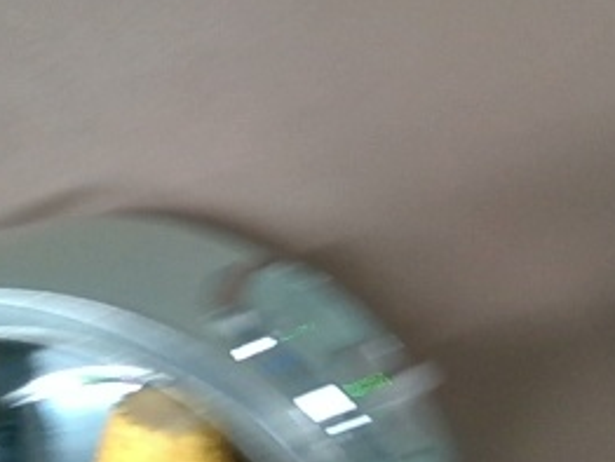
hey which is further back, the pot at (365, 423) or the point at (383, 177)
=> The point at (383, 177) is the farther one.
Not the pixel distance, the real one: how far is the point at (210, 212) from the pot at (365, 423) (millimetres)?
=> Best guess: 128 mm.
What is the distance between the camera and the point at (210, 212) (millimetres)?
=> Estimated at 367 mm.
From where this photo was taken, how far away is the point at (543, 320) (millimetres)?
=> About 359 mm.
